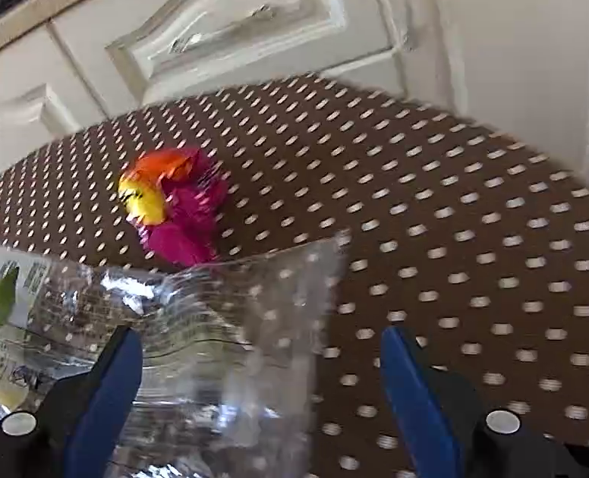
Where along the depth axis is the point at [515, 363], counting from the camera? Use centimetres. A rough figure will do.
It's about 12 centimetres away.

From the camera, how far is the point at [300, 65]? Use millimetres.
594 millimetres, roughly.

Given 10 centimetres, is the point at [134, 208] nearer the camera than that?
No.

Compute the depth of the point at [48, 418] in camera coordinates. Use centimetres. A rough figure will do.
Maybe 7 centimetres.

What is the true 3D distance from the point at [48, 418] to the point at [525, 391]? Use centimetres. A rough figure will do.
They're about 12 centimetres apart.

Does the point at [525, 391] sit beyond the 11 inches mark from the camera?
No.

